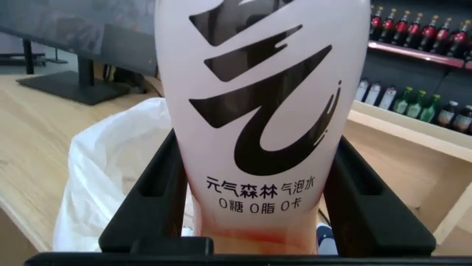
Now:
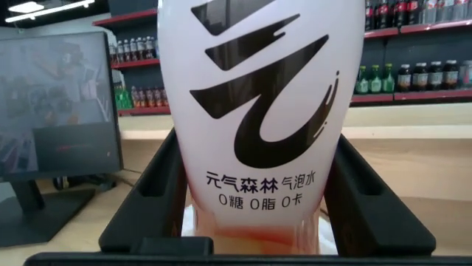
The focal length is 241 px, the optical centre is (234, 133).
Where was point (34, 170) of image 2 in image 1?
[97, 53]
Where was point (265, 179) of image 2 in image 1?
moved
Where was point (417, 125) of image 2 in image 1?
[372, 116]
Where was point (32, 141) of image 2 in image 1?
[102, 32]
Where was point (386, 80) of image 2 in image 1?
[427, 109]
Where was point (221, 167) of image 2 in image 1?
moved
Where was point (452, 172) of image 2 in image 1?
[399, 175]
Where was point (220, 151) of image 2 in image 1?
moved
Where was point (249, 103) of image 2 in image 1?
moved
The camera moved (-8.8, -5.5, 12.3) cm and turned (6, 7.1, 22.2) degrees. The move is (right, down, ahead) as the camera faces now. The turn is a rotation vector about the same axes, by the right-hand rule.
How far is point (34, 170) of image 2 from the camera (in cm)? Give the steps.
Same point in image 1: (97, 53)
Lens distortion: small
Without the rotation = (97, 53) rotated by (-6, -7.1, -22.2) degrees = (40, 141)
Shift in y = 141 - 170 = -29 px
Pixels from centre = 141 - 133 = 8 px
Depth = (focal length * move down - pixels from centre * move ahead) / shift = (241 * (-5.5) - 8 * 12.3) / (-29) = (-1325.5 - 98.4) / (-29) = -1423.9 / (-29) = 49.1 cm
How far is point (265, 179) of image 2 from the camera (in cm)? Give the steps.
Same point in image 1: it moved, so can't triangulate
Depth by eye: about 7.5 cm
